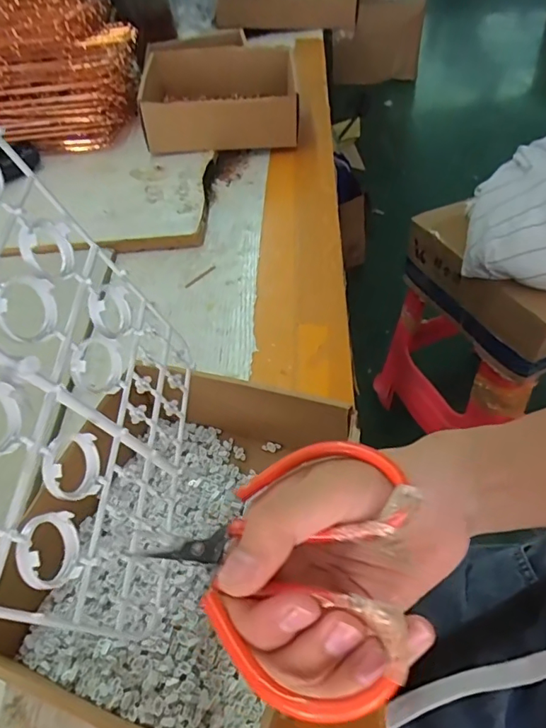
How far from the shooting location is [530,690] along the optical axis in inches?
14.78

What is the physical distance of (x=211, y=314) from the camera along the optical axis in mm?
521

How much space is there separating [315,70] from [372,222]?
949mm

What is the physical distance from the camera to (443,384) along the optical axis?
1.29 metres

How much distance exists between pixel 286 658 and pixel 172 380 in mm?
167

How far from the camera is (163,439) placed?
27.7cm

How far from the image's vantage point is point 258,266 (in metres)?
0.55

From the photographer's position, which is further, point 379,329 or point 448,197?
point 448,197

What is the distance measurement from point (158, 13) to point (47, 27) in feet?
1.13

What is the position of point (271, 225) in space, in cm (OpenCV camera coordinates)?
(-0.2, -16.4, 60.7)

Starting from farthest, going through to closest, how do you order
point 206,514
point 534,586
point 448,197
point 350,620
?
point 448,197, point 534,586, point 206,514, point 350,620

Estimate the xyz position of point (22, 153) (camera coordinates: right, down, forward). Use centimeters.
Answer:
(-37.3, -31.5, 76.3)

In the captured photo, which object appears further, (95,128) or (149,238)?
(95,128)

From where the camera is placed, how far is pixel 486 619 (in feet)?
1.29

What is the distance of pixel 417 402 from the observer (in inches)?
44.05

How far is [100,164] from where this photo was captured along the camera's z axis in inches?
28.38

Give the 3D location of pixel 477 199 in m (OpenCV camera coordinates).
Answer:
(0.322, -0.258, 0.804)

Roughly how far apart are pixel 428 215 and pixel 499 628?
2.340ft

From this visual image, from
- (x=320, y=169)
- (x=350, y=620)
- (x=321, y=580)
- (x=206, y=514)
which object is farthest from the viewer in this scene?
(x=320, y=169)

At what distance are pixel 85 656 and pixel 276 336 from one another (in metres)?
0.29

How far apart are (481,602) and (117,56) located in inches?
32.11

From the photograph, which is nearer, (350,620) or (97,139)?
(350,620)

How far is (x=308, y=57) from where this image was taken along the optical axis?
105.2 cm
